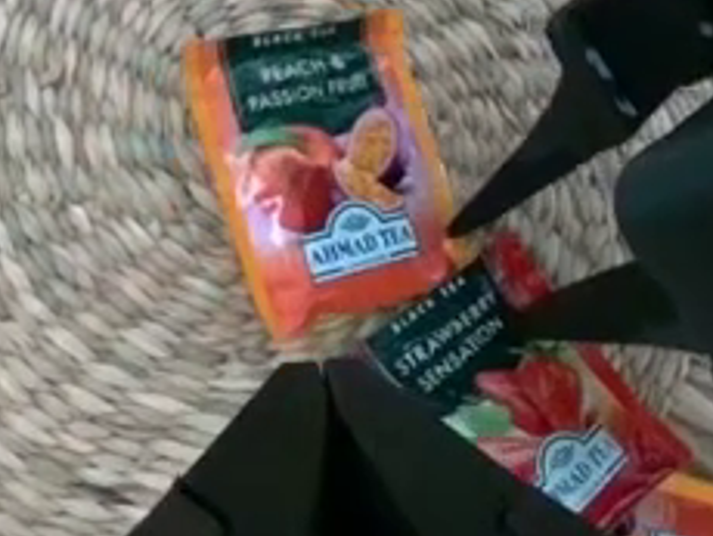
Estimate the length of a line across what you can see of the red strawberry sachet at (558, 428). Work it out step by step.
True size ≈ 7.1 cm
Edges: (438, 291), (630, 510)
Apparent size = √((630 - 438)² + (510 - 291)²) = 291 px
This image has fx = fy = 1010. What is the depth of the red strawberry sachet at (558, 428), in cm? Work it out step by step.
Depth = focal length · true size / apparent size = 1010 · 7.1 / 291 = 24.6 cm
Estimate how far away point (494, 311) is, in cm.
25.3
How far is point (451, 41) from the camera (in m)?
0.272
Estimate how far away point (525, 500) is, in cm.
7.2
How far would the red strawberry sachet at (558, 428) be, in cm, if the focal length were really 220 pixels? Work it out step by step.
Depth = focal length · true size / apparent size = 220 · 7.1 / 291 = 5.4 cm
